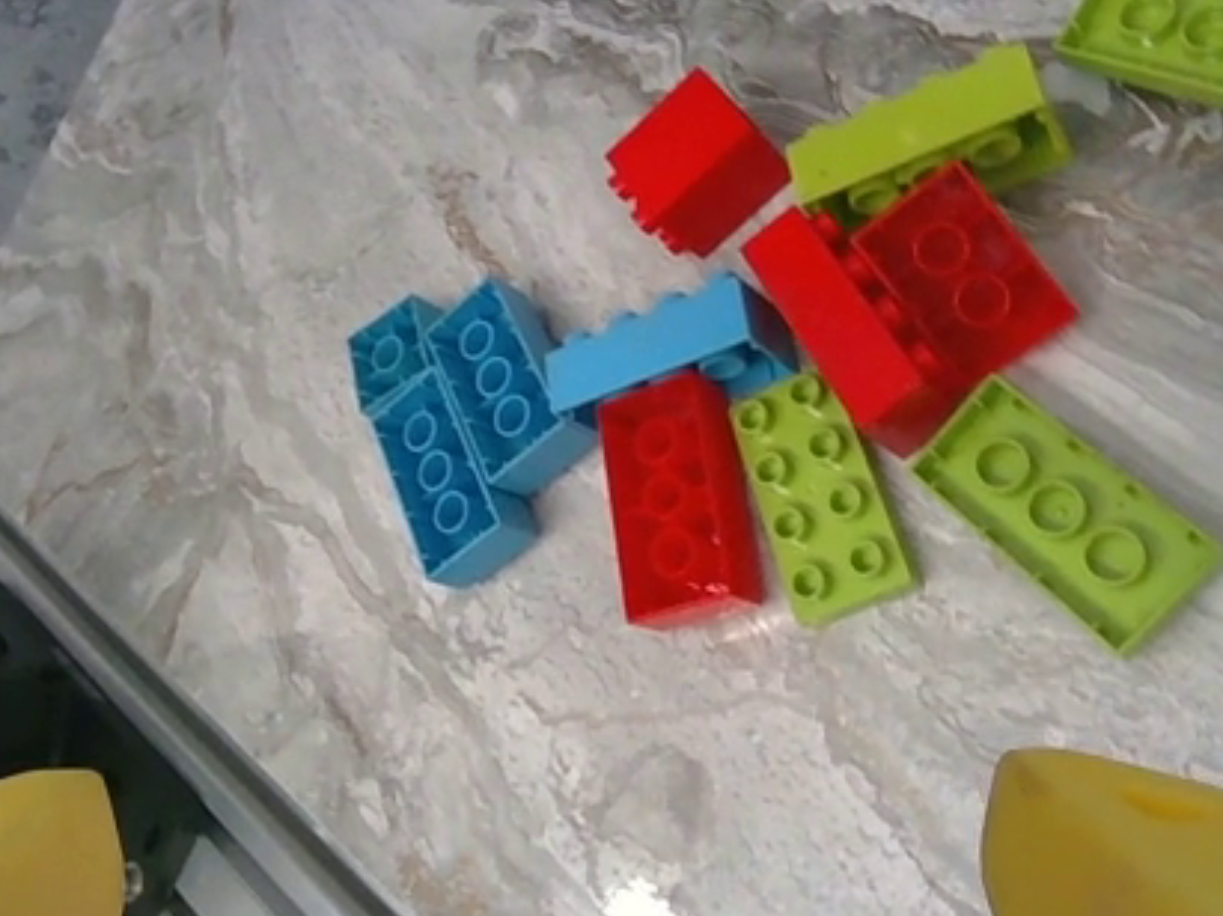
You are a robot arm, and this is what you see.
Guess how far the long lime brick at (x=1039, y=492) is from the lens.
Its depth is about 26.6 centimeters.
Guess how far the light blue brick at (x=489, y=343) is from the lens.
Its depth is about 36.7 centimeters.
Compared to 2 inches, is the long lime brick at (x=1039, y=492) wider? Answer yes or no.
no
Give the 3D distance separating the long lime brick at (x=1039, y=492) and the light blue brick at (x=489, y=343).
16.9 centimeters
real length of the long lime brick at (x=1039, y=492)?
It's 6.4 centimeters long.
